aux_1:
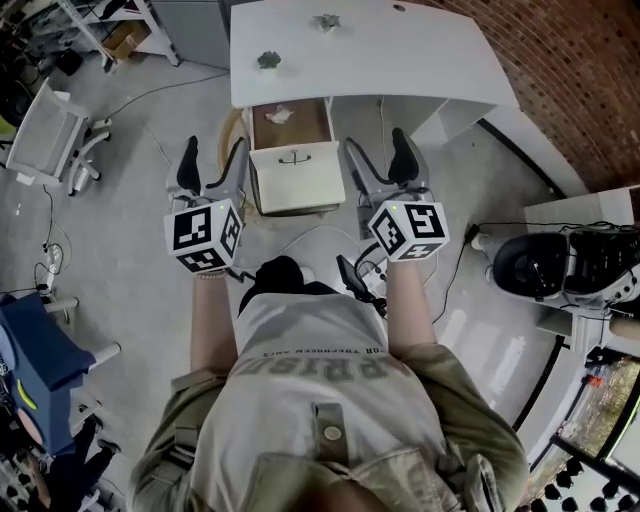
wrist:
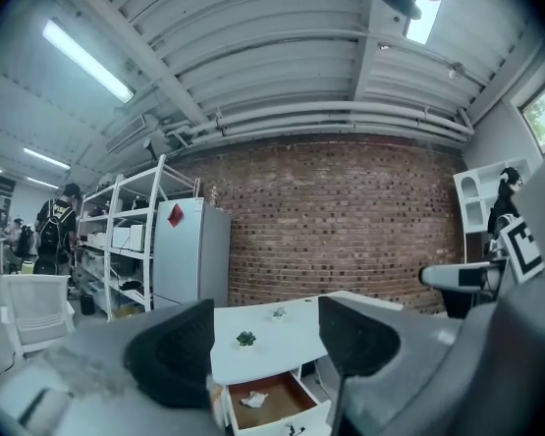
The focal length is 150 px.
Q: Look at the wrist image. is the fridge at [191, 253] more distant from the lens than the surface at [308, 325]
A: Yes.
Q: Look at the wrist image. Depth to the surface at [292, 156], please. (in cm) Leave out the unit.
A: 160.5
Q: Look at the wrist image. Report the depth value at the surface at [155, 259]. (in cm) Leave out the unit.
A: 102.5
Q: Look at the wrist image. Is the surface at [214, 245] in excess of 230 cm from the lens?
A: No.
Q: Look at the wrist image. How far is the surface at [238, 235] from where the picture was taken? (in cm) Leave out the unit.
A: 155.4
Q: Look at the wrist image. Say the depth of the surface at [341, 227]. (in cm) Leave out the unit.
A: 137.7
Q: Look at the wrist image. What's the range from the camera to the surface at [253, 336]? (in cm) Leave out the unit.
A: 48.3
